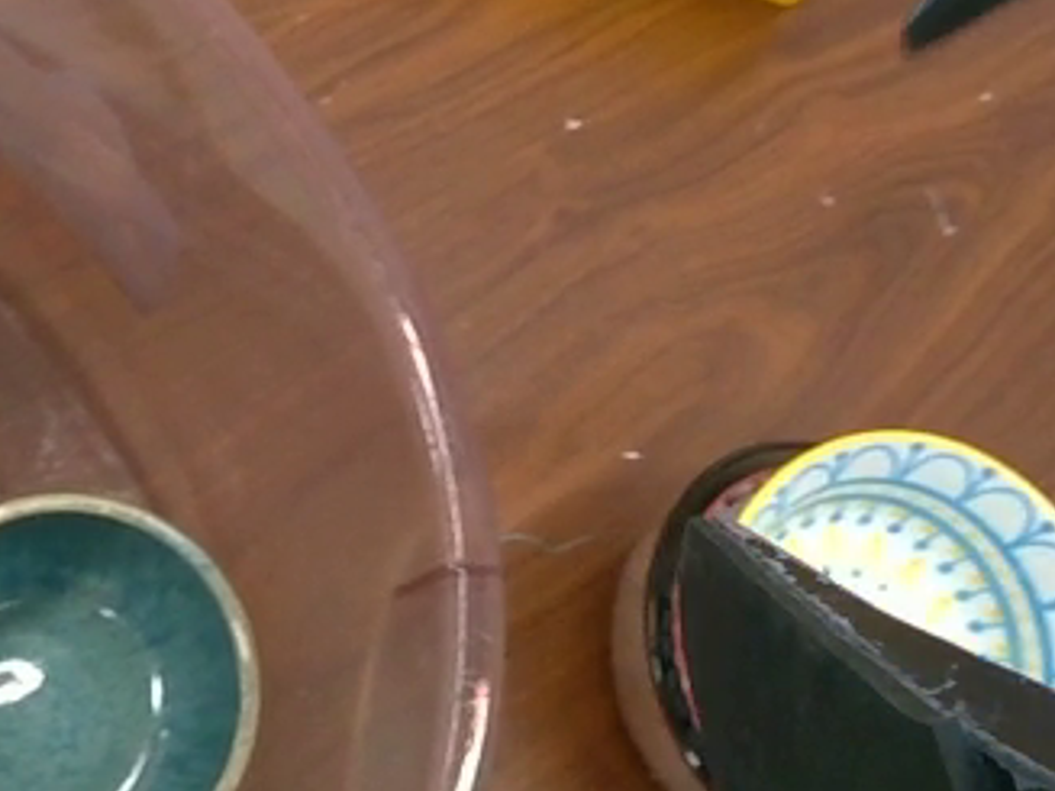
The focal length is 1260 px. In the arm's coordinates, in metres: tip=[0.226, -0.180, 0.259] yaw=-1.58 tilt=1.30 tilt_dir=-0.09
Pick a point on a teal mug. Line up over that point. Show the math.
Teal mug: pixel (88, 728)
Spot straight below the gripper: (104, 765)
Gap right in the picture ≈ -0.004 m
Gap up in the picture ≈ 0.010 m
Picture right, in the arm's axes = (cos(yaw), sin(yaw)) = (cos(-1.58), sin(-1.58)) = (-0.009, -1.000)
Picture up, in the arm's axes = (-sin(yaw), cos(yaw)) = (1.000, -0.009)
Move = gap right · picture right + gap up · picture up = -0.004 · (-0.009, -1.000) + 0.010 · (1.000, -0.009) = (0.010, 0.004) m
Target = tip + move = (0.226, -0.180) + (0.010, 0.004) = (0.236, -0.176) m
Distance to move = √(0.010² + 0.004²) = 0.011 m
Lined up to begin with (within 0.02 m)? 0.011 < 0.02, so yes
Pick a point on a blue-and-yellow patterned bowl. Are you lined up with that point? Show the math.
Blue-and-yellow patterned bowl: pixel (914, 521)
Spot straight below the gripper: (104, 765)
Gap right in the picture ≈ 0.230 m
Gap up in the picture ≈ 0.070 m
Picture right, in the arm's axes = (cos(yaw), sin(yaw)) = (cos(-1.58), sin(-1.58)) = (-0.009, -1.000)
Picture up, in the arm's axes = (-sin(yaw), cos(yaw)) = (1.000, -0.009)
Move = gap right · picture right + gap up · picture up = 0.230 · (-0.009, -1.000) + 0.070 · (1.000, -0.009) = (0.068, -0.231) m
Target = tip + move = (0.226, -0.180) + (0.068, -0.231) = (0.294, -0.411) m
Distance to move = √(0.068² + (-0.231)²) = 0.241 m
Lined up (within 0.02 m)? 0.241 ≥ 0.02, so no
